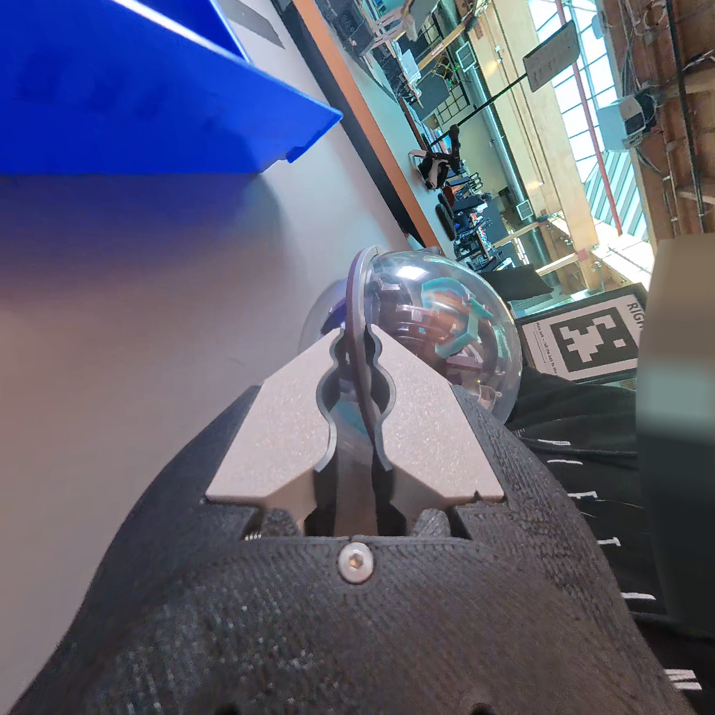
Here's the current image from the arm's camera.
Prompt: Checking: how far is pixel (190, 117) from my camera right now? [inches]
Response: Estimated at 6.6 inches.

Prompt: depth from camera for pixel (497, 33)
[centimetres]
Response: Maybe 499.2 centimetres.

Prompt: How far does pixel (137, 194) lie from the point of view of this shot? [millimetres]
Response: About 190 millimetres.

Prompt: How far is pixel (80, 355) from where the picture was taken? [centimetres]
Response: The depth is 13.7 centimetres.

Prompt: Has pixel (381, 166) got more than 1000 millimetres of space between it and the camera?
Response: No.

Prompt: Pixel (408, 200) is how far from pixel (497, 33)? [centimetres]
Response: It comes to 694.7 centimetres.

